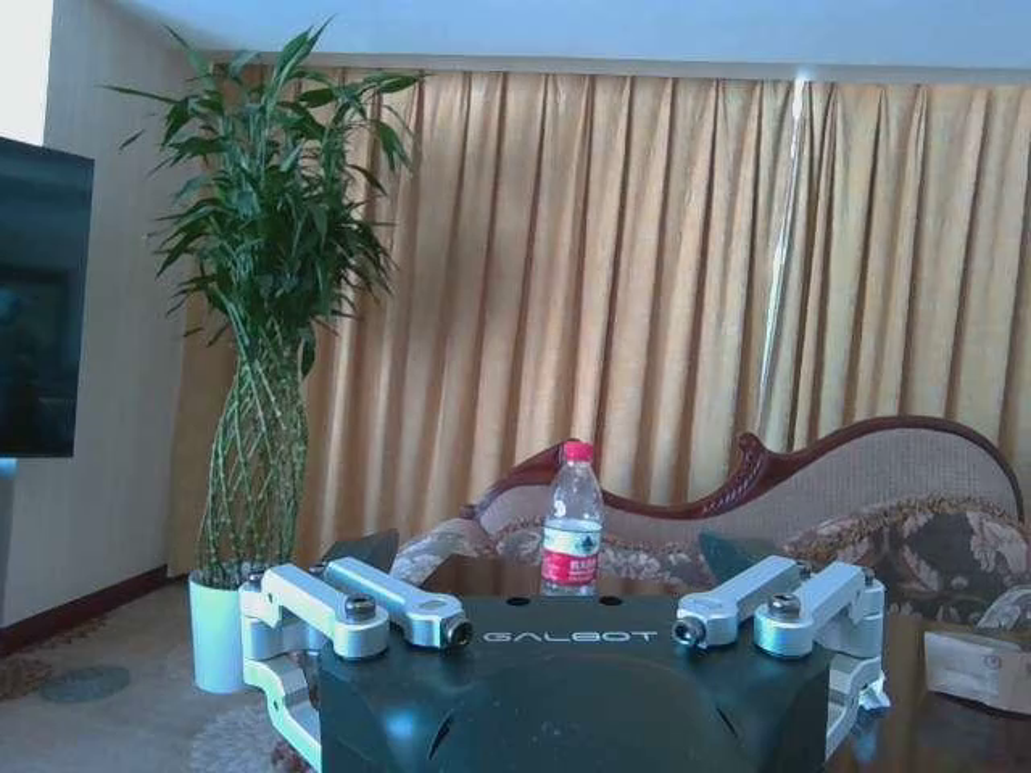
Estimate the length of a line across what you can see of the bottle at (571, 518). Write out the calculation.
Real size ≈ 5.5 cm
Edges: (549, 516), (601, 521)
Size in pixels = √((601 - 549)² + (521 - 516)²) = 52 px
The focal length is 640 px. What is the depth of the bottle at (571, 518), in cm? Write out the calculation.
Distance from the camera = focal length × real size / size in pixels = 640 × 5.5 / 52 = 67.7 cm
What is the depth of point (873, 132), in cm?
249.5
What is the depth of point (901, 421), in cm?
197.4
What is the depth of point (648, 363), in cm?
260.1
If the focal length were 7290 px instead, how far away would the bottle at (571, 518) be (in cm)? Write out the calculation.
Distance from the camera = focal length × real size / size in pixels = 7290 × 5.5 / 52 = 771.1 cm
